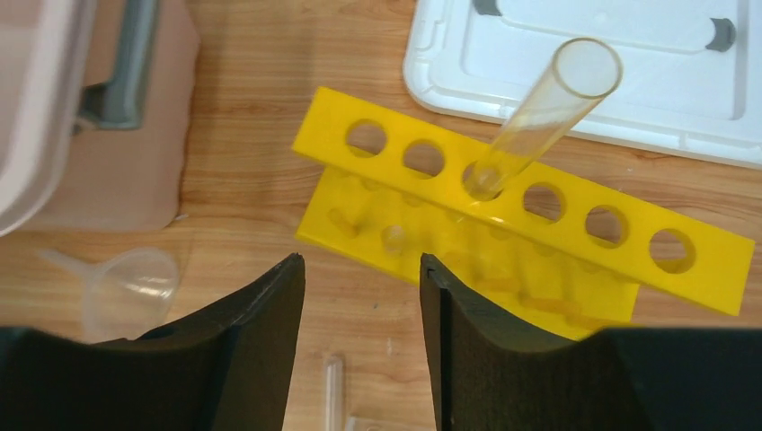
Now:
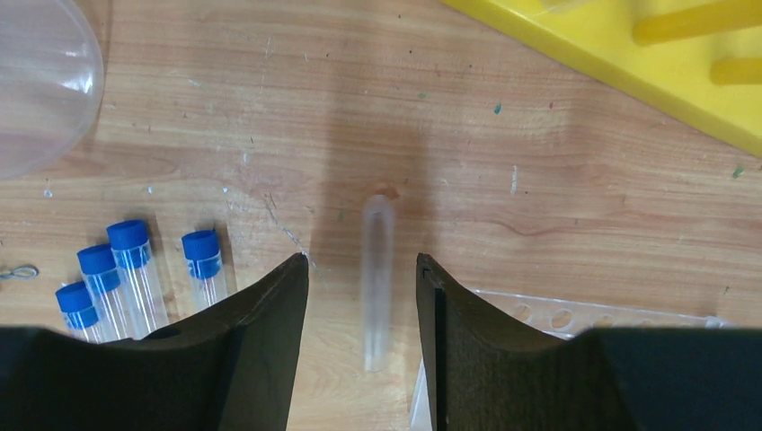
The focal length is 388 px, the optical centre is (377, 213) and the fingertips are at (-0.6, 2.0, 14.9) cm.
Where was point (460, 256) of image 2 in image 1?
[361, 397]
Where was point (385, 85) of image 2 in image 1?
[315, 295]
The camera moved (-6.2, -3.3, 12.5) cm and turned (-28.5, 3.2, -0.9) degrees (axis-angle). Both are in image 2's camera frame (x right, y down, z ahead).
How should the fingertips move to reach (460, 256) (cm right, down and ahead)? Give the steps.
In image 1: (361, 397)
Lens distortion: small
With the camera's turn undone = (361, 397) rotated by (28.5, -3.2, 0.9) degrees = (340, 192)
Disparity in x = 340 − 460 = -120 px
Pixels from centre = 340 − 377 = -37 px
Depth = (focal length × move right − pixels from centre × move ahead) ÷ disparity = (388 × (-6.2) − (-37) × 12.5) ÷ (-120) = (-2405.6 − (-462.5)) ÷ (-120) = -1943.1 ÷ (-120) = 16.2 cm
Right of the camera = (x − centre x) × depth ÷ focal length = (460 − 377) × 16.2 ÷ 388 = 3.5 cm
Down from the camera = (y − centre y) × depth ÷ focal length = (256 − 213) × 16.2 ÷ 388 = 1.8 cm
Offset = (right, down, depth) − fingertips = (3.5, 1.8, 16.2) − (-0.6, 2.0, 14.9) = (4.1, -0.2, 1.3) cm
Between the fingers? maybe
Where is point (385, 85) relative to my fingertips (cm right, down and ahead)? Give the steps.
In image 1: (315, 295)
Lens distortion: small
With the camera's turn undone = (315, 295) rotated by (28.5, -3.2, 0.9) degrees = (291, 96)
Disparity in x = 291 − 385 = -94 px
Pixels from centre = 291 − 377 = -86 px
Depth = (focal length × move right − pixels from centre × move ahead) ÷ disparity = (388 × (-6.2) − (-86) × 12.5) ÷ (-94) = (-2405.6 − (-1075)) ÷ (-94) = -1330.6 ÷ (-94) = 14.2 cm
Right of the camera = (x − centre x) × depth ÷ focal length = (385 − 377) × 14.2 ÷ 388 = 0.3 cm
Down from the camera = (y − centre y) × depth ÷ focal length = (85 − 213) × 14.2 ÷ 388 = -4.7 cm
Offset = (right, down, depth) − fingertips = (0.3, -4.7, 14.2) − (-0.6, 2.0, 14.9) = (0.9, -6.7, -0.7) cm
Between the fingers? no
